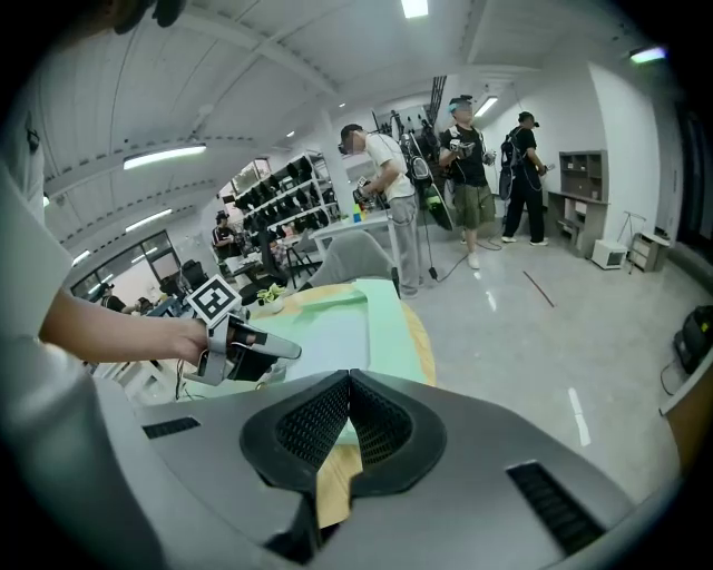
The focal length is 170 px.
Operator: What distance separates the spot at (x=294, y=176) from the spot at (x=478, y=200)?
Options: 155 centimetres | 249 centimetres
Robot: 249 centimetres
Operator: which one is more distant the spot at (x=507, y=245) or the spot at (x=478, y=200)
Options: the spot at (x=478, y=200) | the spot at (x=507, y=245)
Robot: the spot at (x=507, y=245)
Operator: Is the spot at (x=294, y=176) nearer to the point the photo was taken from than the spot at (x=500, y=350)?
Options: No | Yes
Robot: No
Operator: I'd like the distance from the camera to the spot at (x=325, y=214).
Options: 446 centimetres | 245 centimetres
Robot: 245 centimetres
Operator: ok so the spot at (x=293, y=276) and the spot at (x=436, y=307), which one is further away from the camera in this shot
Options: the spot at (x=293, y=276) | the spot at (x=436, y=307)
Robot: the spot at (x=293, y=276)
Operator: Roughly how far is the spot at (x=436, y=307) from the spot at (x=500, y=350) in the actual scene?
Options: 31 centimetres | 62 centimetres
Robot: 62 centimetres
Operator: What's the length of the vector from the spot at (x=293, y=276) to the spot at (x=325, y=214)?
Options: 218 centimetres | 55 centimetres | 432 centimetres | 110 centimetres
Robot: 110 centimetres
